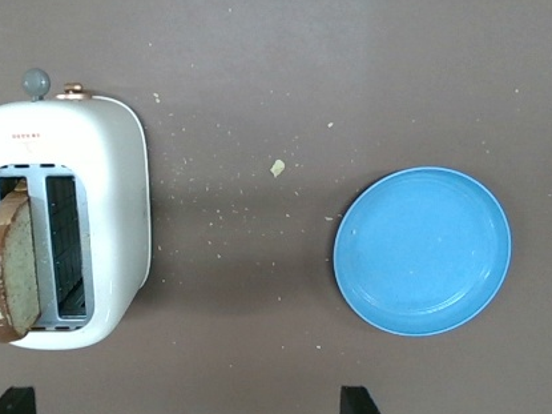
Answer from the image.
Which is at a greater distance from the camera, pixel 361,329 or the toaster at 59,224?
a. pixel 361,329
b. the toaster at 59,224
a.

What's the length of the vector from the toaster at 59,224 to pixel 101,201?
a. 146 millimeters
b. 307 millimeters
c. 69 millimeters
c.

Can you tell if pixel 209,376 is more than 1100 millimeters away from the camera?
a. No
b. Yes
a.

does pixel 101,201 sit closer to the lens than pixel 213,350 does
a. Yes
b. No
a.

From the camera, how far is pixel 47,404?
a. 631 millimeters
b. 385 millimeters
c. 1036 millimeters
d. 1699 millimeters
a.

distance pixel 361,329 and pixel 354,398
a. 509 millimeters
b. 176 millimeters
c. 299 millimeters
a.

